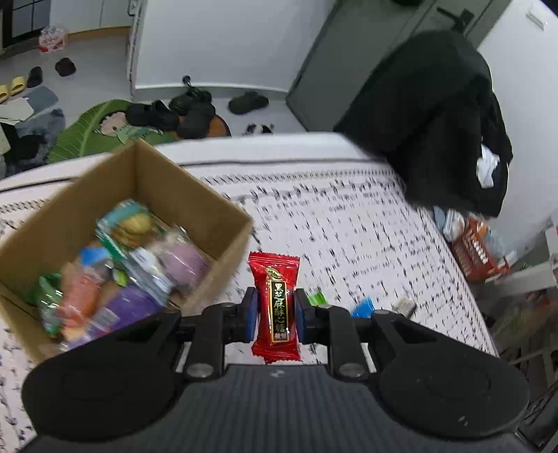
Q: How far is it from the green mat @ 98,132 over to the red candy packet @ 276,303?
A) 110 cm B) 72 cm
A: A) 110 cm
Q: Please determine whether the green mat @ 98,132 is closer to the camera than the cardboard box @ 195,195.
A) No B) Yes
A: A) No
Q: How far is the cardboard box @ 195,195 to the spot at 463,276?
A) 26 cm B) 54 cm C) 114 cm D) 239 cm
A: B) 54 cm
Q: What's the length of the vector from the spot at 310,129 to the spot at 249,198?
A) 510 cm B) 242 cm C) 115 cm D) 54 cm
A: C) 115 cm
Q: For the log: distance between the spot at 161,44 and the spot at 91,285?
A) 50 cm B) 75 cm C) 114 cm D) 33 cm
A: C) 114 cm
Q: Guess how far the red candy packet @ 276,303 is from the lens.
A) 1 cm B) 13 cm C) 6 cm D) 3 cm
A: B) 13 cm
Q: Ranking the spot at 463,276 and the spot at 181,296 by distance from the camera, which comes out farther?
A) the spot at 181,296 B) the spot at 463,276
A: B) the spot at 463,276
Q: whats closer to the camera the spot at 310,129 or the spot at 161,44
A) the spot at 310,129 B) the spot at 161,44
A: B) the spot at 161,44
